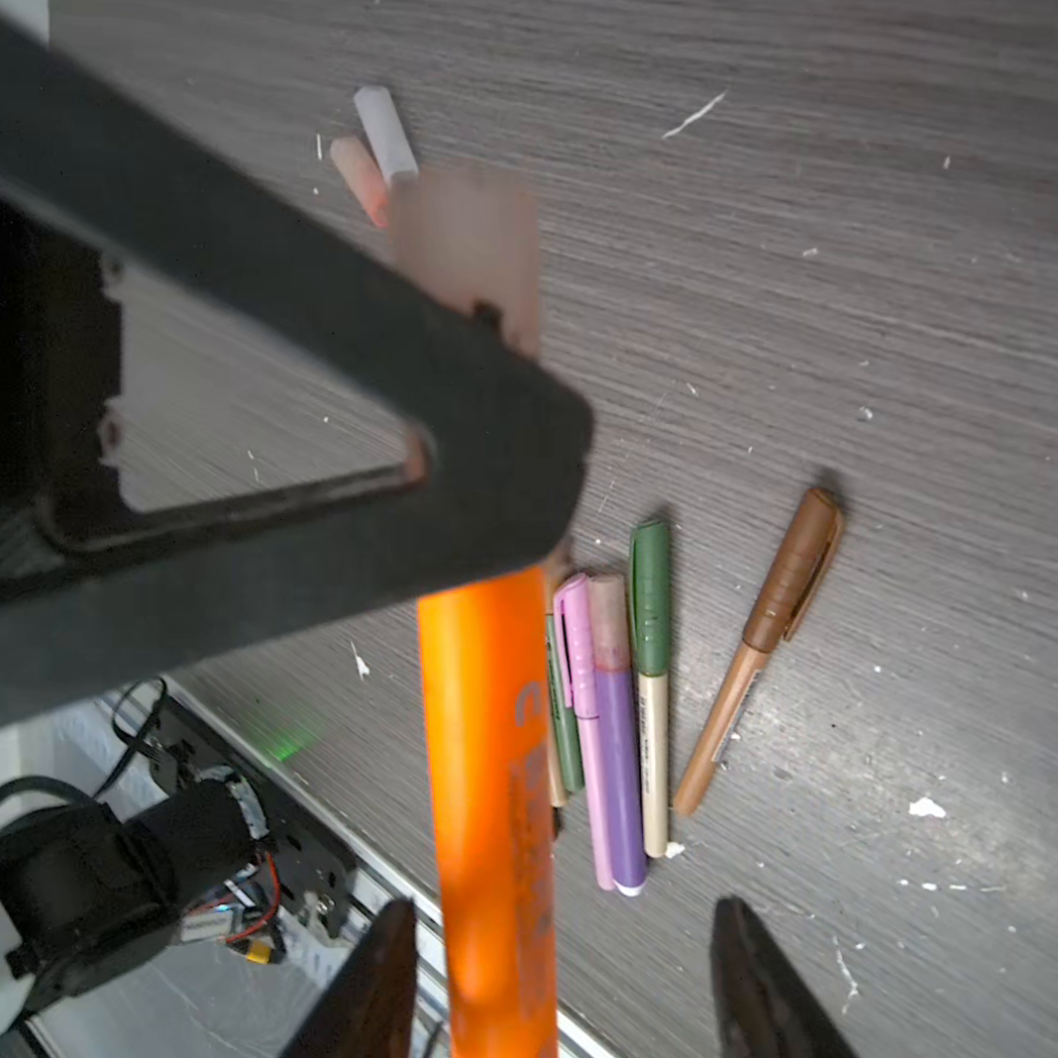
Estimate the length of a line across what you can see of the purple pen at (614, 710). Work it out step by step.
Real span ≈ 13.5 cm
Opposite edges: (604, 576), (628, 895)
Span in the image = √((628 - 604)² + (895 - 576)²) = 320 px
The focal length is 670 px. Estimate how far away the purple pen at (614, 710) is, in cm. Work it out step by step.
Depth = focal length · real span / span in the image = 670 · 13.5 / 320 = 28.3 cm
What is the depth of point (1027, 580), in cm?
20.9
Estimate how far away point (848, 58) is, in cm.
21.0
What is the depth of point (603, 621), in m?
0.277
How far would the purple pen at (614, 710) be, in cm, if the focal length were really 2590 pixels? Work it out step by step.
Depth = focal length · real span / span in the image = 2590 · 13.5 / 320 = 109.3 cm
